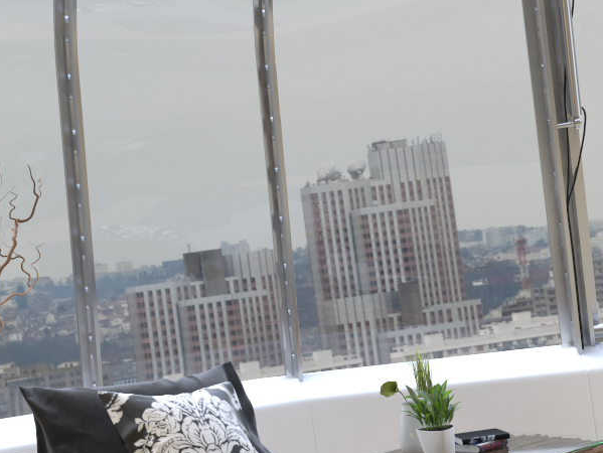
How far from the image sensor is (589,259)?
17.4 feet

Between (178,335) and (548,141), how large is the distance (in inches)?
95.7

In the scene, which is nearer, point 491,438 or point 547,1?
point 491,438

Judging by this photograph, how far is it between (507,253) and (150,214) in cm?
213

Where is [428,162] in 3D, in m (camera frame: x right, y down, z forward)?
(0.74, -0.37, 5.35)

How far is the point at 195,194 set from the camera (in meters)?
5.32

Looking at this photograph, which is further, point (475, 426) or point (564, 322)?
point (564, 322)

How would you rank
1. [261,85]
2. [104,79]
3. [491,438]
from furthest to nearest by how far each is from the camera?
[261,85]
[104,79]
[491,438]

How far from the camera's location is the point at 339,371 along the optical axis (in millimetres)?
5609

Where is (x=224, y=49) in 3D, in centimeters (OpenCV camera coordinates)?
(-45, -102, 524)

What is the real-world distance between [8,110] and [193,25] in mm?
1145

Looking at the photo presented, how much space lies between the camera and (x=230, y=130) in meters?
5.34

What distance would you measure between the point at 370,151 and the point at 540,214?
1045 mm

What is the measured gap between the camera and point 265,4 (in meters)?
5.04

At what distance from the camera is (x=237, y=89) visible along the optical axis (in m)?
5.31

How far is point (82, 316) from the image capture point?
514 cm

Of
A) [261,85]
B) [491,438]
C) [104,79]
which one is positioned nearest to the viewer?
[491,438]

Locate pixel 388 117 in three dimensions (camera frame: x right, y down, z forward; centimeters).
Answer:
(50, -63, 533)

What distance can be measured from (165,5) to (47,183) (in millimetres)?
1189

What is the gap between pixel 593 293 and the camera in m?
5.34

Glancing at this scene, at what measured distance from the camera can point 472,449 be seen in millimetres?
4029

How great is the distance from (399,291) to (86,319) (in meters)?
1.91
